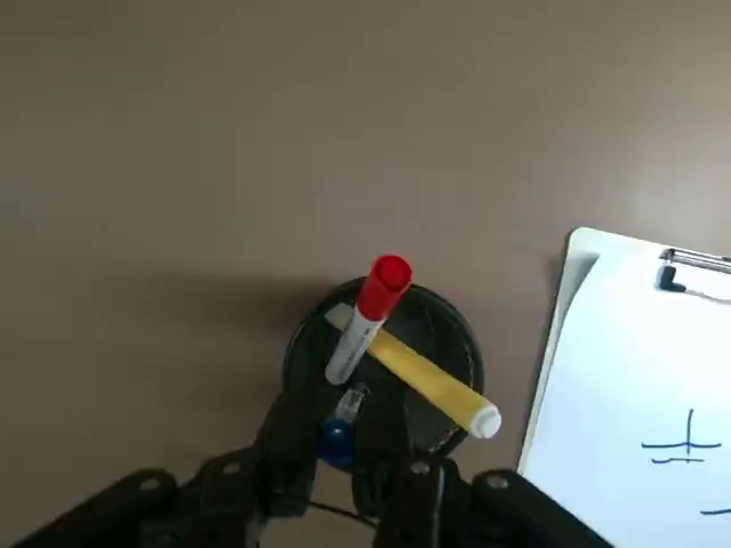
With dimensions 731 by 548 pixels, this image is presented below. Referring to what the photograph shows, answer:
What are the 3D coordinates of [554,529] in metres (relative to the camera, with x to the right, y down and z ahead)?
(0.035, 0.047, 0.083)

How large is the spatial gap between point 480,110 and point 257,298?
18.9cm

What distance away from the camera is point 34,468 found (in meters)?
0.286

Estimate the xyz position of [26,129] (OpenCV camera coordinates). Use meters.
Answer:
(-0.213, -0.093, 0.273)

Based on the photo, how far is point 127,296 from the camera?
0.926 ft

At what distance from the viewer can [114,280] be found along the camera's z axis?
281 millimetres

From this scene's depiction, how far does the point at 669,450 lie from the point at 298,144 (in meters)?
0.324

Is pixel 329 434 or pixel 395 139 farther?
pixel 395 139

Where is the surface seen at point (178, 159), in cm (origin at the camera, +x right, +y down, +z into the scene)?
(-12.1, -7.6, 27.9)

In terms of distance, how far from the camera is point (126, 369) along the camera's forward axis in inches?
11.22

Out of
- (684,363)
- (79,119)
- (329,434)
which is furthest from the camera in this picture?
(684,363)

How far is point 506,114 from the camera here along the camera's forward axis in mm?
286

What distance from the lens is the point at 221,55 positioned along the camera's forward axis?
0.905ft

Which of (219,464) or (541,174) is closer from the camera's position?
(219,464)

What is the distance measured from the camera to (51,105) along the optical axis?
0.273 m

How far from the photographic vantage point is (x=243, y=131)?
279mm

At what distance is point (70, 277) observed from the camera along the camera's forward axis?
280 millimetres

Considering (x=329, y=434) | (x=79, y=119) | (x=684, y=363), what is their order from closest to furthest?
(x=329, y=434) → (x=79, y=119) → (x=684, y=363)

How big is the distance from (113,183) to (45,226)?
5.1 centimetres

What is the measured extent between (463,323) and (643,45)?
238mm

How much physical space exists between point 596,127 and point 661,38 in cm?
7.1

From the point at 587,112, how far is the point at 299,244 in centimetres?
20.7

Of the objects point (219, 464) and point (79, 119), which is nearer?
point (219, 464)
